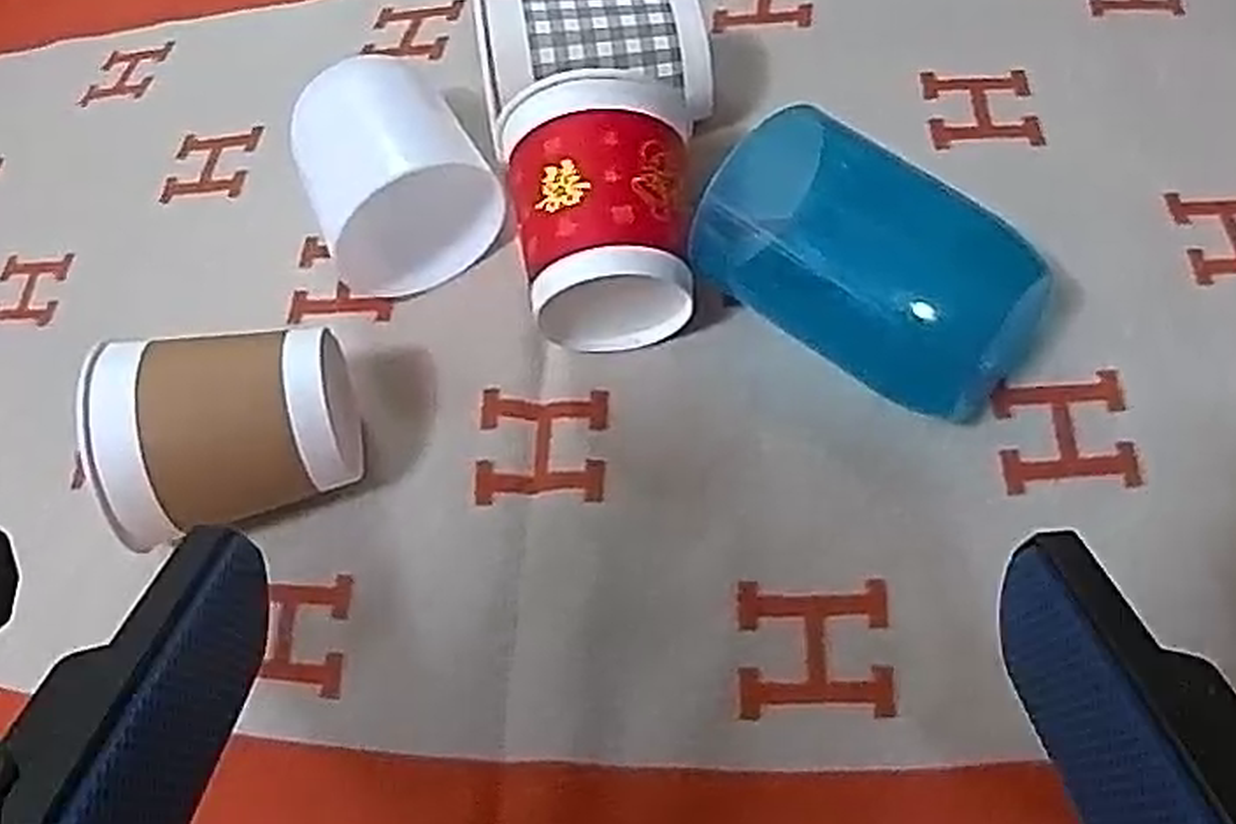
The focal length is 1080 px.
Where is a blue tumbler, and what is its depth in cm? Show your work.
Position in the image: (815, 225)
Edges: (813, 349), (927, 174)
Span in pixels = sqrt((927 - 813)**2 + (349 - 174)**2) = 209 px
True span ~ 6.9 cm
Distance = focal length * true span / span in pixels = 1080 * 6.9 / 209 = 35.7 cm
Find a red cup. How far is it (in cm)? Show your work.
Position in the image: (590, 146)
Edges: (593, 70), (598, 351)
Span in pixels = sqrt((598 - 593)**2 + (351 - 70)**2) = 281 px
True span ~ 10.1 cm
Distance = focal length * true span / span in pixels = 1080 * 10.1 / 281 = 38.8 cm
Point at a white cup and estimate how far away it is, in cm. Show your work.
Position in the image: (406, 194)
Edges: (313, 211), (466, 134)
Span in pixels = sqrt((466 - 313)**2 + (211 - 134)**2) = 171 px
True span ~ 6.7 cm
Distance = focal length * true span / span in pixels = 1080 * 6.7 / 171 = 42.3 cm
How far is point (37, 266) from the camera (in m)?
0.49
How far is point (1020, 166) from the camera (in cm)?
42.0
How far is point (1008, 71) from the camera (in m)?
0.45
